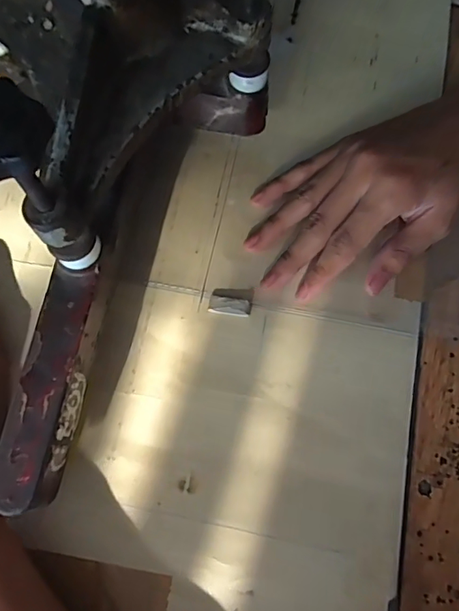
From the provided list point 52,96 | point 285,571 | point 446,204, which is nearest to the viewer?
point 52,96

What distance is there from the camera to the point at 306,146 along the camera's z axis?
0.335 m

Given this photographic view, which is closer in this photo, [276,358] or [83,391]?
[83,391]

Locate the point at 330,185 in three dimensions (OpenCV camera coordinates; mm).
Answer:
(62, -73, 293)

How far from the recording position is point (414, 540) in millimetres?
266

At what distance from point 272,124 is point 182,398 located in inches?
7.80

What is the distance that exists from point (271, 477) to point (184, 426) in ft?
0.188

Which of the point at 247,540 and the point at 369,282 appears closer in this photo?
the point at 247,540

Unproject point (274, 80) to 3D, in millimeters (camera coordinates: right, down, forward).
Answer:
(33, -164, 351)

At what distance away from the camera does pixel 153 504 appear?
0.880 feet

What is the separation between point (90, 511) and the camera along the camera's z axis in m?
0.270

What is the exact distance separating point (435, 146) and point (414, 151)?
0.039 ft

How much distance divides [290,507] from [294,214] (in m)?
0.172

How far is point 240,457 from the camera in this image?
0.278 m

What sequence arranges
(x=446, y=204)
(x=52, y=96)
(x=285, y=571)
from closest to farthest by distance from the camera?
(x=52, y=96) < (x=285, y=571) < (x=446, y=204)

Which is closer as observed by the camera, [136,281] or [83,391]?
[83,391]

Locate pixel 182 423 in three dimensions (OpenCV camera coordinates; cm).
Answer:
(-2.8, 6.9, 28.3)

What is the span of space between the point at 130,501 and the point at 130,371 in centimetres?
7.4

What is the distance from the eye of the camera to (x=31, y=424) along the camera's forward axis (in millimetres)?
229

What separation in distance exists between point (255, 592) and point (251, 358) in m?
0.125

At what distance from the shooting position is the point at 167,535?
0.263 metres

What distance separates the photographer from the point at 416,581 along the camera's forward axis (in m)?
0.261

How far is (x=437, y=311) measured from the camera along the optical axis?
0.302 m
